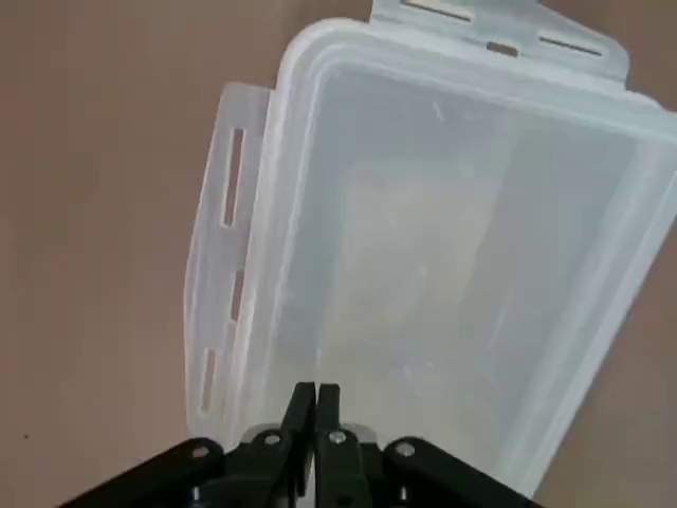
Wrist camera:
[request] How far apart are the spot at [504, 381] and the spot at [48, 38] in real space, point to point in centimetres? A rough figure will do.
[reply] A straight line from the spot at [504, 381] to the spot at [48, 38] would be 38 cm long.
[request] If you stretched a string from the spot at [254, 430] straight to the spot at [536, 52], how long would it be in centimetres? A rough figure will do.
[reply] Taking depth into account, the spot at [254, 430] and the spot at [536, 52] are 28 cm apart.
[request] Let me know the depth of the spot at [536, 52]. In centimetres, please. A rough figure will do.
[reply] The camera is separated from the spot at [536, 52] by 24 cm.
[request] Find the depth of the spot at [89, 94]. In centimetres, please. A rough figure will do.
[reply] The range from the camera to the spot at [89, 94] is 24 cm.
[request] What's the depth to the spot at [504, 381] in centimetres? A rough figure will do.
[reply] The camera is separated from the spot at [504, 381] by 32 cm.
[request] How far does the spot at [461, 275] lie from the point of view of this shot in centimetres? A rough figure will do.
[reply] In this image, the depth of the spot at [461, 275] is roughly 29 cm.
